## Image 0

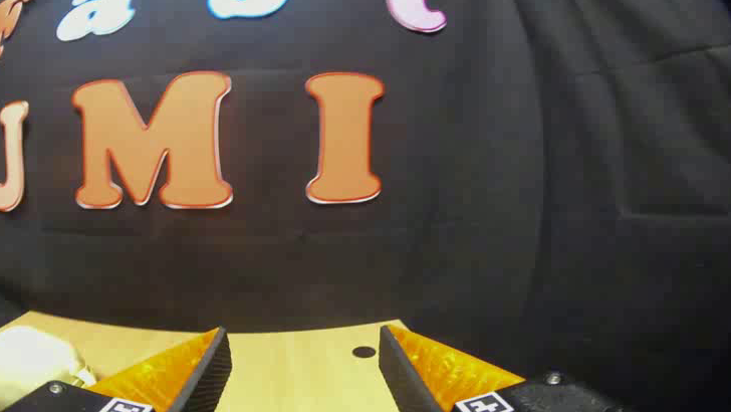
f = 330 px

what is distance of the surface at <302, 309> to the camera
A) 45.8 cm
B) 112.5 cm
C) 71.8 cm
C
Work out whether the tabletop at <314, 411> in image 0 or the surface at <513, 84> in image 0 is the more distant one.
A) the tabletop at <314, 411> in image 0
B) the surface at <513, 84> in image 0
B
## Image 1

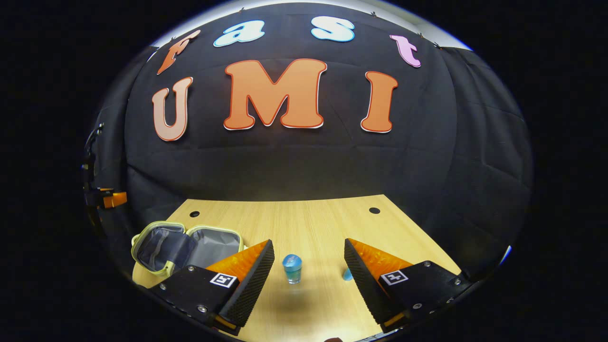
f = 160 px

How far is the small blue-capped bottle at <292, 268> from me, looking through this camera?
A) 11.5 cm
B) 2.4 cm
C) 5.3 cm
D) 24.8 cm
D
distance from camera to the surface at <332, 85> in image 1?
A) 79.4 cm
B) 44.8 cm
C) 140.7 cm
B
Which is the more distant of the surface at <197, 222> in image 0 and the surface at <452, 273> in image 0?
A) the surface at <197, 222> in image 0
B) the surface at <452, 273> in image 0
B
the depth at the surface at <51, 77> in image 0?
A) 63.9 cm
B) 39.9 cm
B
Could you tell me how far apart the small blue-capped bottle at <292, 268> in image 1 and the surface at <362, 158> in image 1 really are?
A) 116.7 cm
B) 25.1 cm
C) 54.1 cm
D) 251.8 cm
C
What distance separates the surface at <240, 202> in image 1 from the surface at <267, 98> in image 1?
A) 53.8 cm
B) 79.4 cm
A
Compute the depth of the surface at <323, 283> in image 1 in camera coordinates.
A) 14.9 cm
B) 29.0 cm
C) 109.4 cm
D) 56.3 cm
B
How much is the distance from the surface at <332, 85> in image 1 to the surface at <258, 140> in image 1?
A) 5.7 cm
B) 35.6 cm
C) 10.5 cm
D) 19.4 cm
B
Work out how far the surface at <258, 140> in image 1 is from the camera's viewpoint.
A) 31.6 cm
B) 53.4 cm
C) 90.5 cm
B
